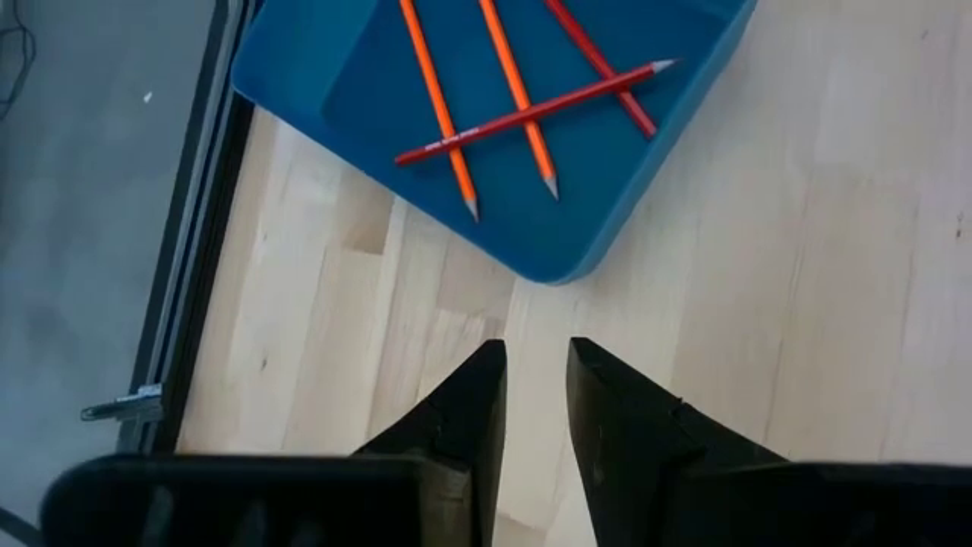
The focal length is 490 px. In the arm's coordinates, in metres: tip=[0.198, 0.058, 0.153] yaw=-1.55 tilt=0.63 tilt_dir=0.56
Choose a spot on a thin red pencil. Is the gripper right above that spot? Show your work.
Thin red pencil: pixel (629, 78)
Going straight down, the gripper lands at: (619, 365)
Gap right in the image: about 0.015 m
Gap up in the image: about 0.154 m
Image right, in the arm's axes = (cos(yaw), sin(yaw)) = (cos(-1.55), sin(-1.55)) = (0.021, -1.000)
Image up, in the arm's axes = (-sin(yaw), cos(yaw)) = (1.000, 0.021)
Move = gap right * image right + gap up * image up = 0.015 * (0.021, -1.000) + 0.154 * (1.000, 0.021) = (0.154, -0.012) m
New position = tip + move = (0.198, 0.058) + (0.154, -0.012) = (0.352, 0.046) m
Length of the move = sqrt(0.154^2 + (-0.012)^2) = 0.154 m
Lined up (within 0.02 m)? 0.154 >= 0.02, so no
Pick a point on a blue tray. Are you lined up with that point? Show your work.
Blue tray: pixel (325, 67)
Going straight down, the gripper lands at: (619, 365)
Gap right in the image: about -0.191 m
Gap up in the image: about 0.209 m
Image right, in the arm's axes = (cos(yaw), sin(yaw)) = (cos(-1.55), sin(-1.55)) = (0.021, -1.000)
Image up, in the arm's axes = (-sin(yaw), cos(yaw)) = (1.000, 0.021)
Move = gap right * image right + gap up * image up = -0.191 * (0.021, -1.000) + 0.209 * (1.000, 0.021) = (0.205, 0.195) m
New position = tip + move = (0.198, 0.058) + (0.205, 0.195) = (0.403, 0.253) m
Length of the move = sqrt(0.205^2 + 0.195^2) = 0.283 m
Lined up (within 0.02 m)? 0.283 >= 0.02, so no
